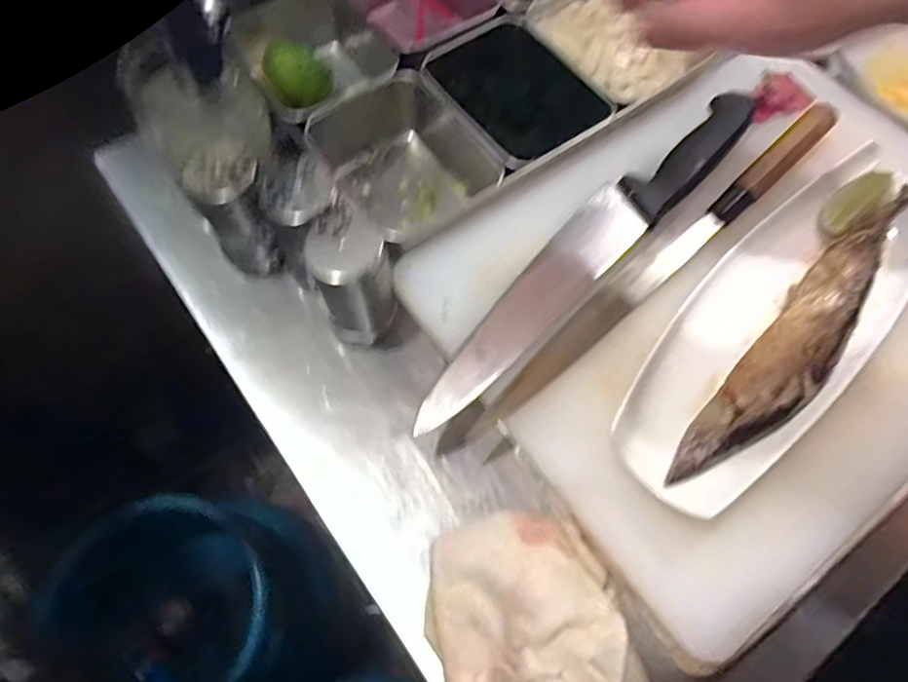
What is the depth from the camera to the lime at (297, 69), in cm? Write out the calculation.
Edge pixels: (262, 72), (332, 72)
Actual span across the line of sight ~ 5.8 cm
Span in pixels = 332 - 262 = 70 px
Focal length ~ 570 px
Depth = focal length * actual span / span in pixels = 570 * 5.8 / 70 = 47.2 cm
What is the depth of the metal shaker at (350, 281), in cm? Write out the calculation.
Edge pixels: (324, 212), (384, 333)
Actual span across the line of sight ~ 9.3 cm
Span in pixels = sqrt((384 - 324)**2 + (333 - 212)**2) = 135 px
Depth = focal length * actual span / span in pixels = 570 * 9.3 / 135 = 39.3 cm
